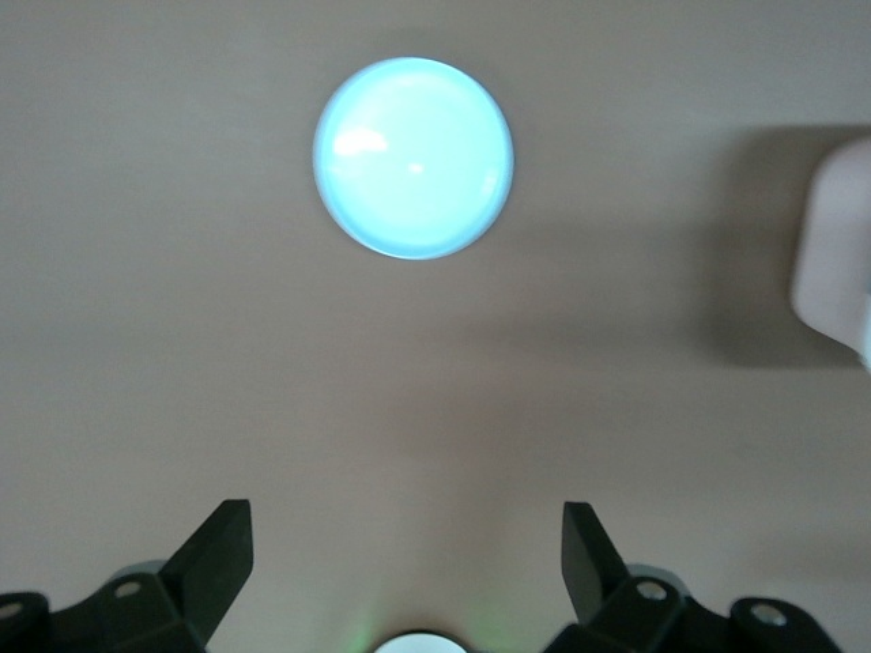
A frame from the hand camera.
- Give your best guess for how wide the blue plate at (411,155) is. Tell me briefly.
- My estimate is 7.7in.
